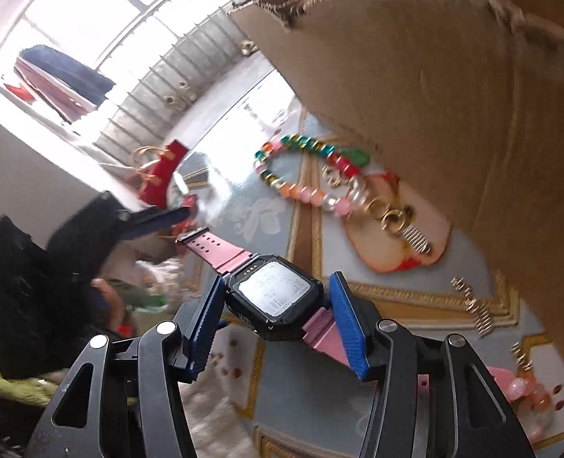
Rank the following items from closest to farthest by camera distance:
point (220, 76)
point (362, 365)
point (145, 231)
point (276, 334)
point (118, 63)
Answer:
point (362, 365), point (276, 334), point (145, 231), point (118, 63), point (220, 76)

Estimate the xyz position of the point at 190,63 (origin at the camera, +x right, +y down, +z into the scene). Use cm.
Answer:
(-84.9, -152.3, 173.6)

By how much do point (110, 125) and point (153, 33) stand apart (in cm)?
93.3

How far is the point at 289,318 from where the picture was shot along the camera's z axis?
4.04 inches

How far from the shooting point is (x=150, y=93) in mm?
1702

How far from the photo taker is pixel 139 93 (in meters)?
1.64

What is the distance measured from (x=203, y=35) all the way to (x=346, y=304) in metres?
2.48

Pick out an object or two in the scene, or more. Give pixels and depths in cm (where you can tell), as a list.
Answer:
- black square case (275,296): 11.1 cm
- cardboard box (450,100)
- gold hair clip (472,305)

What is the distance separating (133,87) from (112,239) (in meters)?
2.27

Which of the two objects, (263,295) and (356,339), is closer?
(356,339)

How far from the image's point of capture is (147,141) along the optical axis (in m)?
1.92

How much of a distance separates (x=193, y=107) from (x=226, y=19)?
0.96m

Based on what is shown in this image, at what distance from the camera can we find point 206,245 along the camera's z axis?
156 millimetres

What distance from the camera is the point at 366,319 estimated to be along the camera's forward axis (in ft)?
0.26

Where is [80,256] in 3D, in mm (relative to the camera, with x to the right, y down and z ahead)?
(-138, 20, 123)

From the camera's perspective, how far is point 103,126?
158.3 cm

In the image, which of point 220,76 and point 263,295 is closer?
point 263,295

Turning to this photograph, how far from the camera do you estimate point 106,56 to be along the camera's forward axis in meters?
1.27
